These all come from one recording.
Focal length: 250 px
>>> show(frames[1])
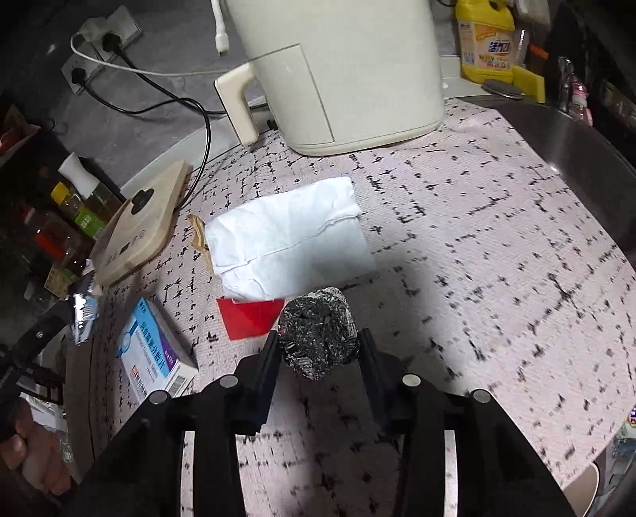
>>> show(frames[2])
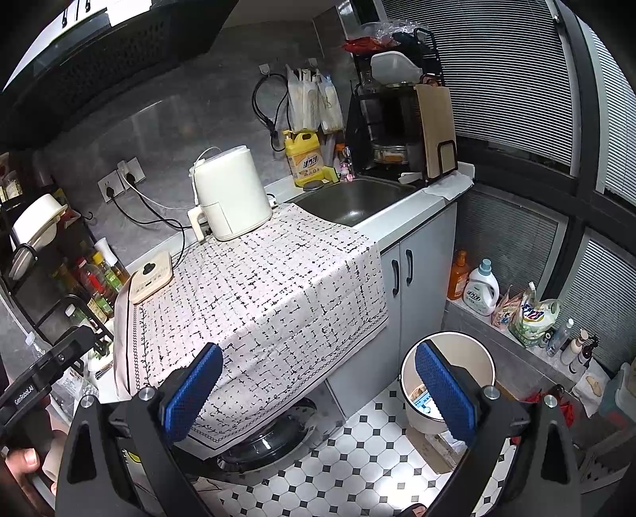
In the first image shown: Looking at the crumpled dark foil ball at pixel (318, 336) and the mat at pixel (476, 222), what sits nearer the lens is the crumpled dark foil ball.
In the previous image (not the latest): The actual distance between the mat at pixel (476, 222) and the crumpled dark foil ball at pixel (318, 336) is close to 0.152m.
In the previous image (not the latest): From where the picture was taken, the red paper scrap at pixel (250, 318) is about 0.159m away.
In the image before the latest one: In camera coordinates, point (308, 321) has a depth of 0.114m.
